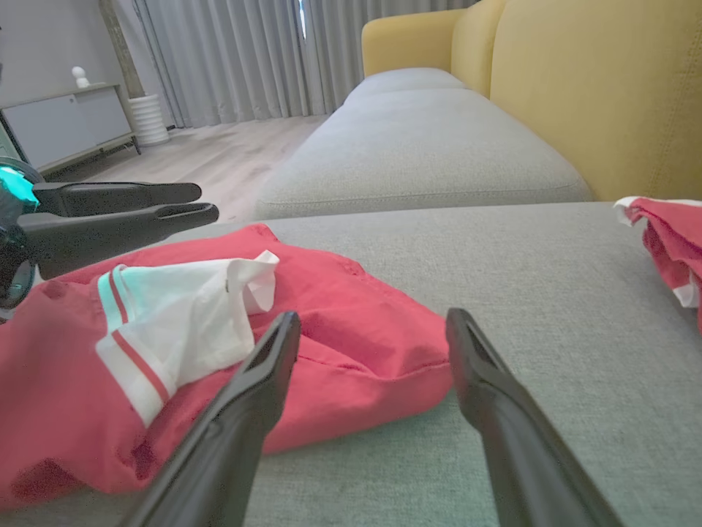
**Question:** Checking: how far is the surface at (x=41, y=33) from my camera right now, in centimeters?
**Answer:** approximately 245.8 centimeters

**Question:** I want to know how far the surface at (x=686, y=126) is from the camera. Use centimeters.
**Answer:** approximately 42.4 centimeters

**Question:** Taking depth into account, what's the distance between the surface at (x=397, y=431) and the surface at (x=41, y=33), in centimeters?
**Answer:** approximately 347.3 centimeters

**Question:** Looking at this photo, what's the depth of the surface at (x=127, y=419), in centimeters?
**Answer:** approximately 14.3 centimeters

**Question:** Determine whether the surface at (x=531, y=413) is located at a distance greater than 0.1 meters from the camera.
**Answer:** no

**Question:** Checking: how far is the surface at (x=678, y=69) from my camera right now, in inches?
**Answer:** approximately 16.2 inches

